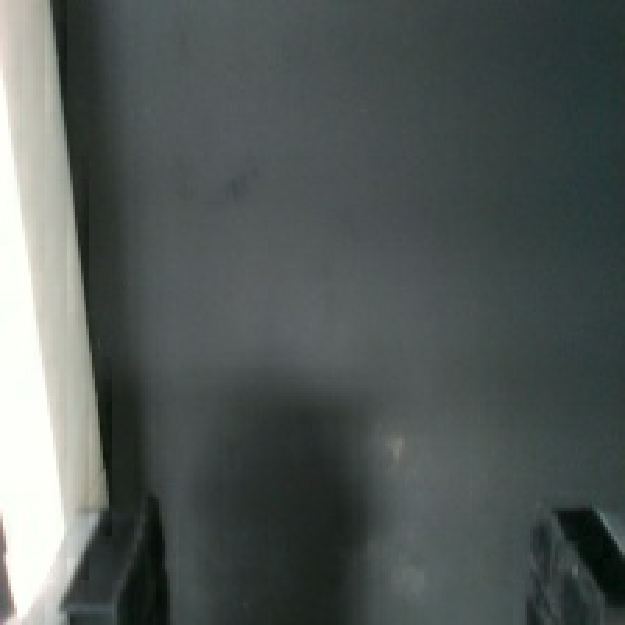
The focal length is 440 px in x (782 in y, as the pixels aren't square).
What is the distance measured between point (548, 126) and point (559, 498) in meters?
0.087

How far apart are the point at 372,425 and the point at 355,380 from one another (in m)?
0.013

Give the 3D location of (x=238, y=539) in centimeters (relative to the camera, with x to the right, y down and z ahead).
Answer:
(-3.3, 5.5, 18.5)

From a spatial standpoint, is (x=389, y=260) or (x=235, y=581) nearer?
(x=389, y=260)

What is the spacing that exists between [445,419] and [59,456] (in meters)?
0.140

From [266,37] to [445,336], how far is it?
0.089 metres

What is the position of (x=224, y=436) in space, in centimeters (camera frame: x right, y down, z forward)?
(-3.7, 2.9, 17.5)

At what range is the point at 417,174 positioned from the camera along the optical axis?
0.156 m

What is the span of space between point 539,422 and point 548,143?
62mm

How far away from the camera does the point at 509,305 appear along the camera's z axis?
166 millimetres

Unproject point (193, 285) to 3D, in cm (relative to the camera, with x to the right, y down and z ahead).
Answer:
(-4.6, -0.5, 16.3)

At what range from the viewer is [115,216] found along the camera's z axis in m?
0.158

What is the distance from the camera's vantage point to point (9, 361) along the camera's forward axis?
0.138m

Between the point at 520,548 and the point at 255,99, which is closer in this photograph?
the point at 255,99

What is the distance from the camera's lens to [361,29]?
0.481ft

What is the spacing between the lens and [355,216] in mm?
159

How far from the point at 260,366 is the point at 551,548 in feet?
0.364

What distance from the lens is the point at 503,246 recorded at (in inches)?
6.35

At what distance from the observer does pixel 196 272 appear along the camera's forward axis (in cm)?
16.2

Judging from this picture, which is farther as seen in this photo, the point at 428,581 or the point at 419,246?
the point at 428,581

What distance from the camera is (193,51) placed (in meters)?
0.147
